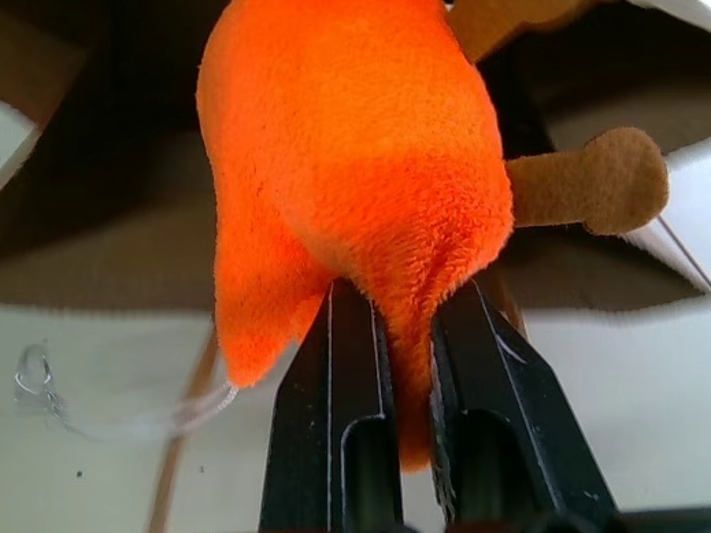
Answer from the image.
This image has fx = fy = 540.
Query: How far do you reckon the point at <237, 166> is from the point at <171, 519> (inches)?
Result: About 4.6 in.
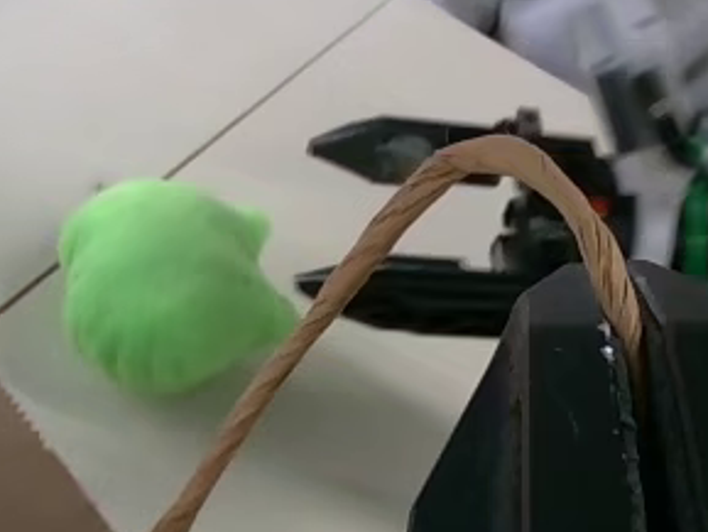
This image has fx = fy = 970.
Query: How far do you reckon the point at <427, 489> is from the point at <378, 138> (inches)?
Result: About 13.0 in.
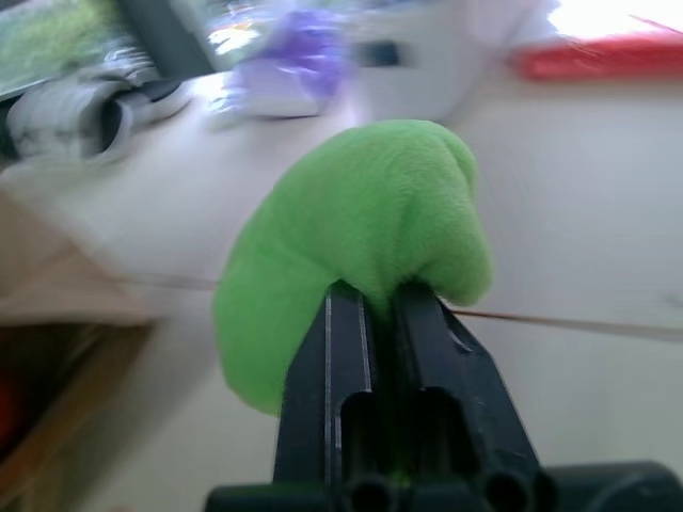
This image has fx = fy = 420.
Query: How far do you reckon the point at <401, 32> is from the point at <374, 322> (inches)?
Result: About 9.6 in.
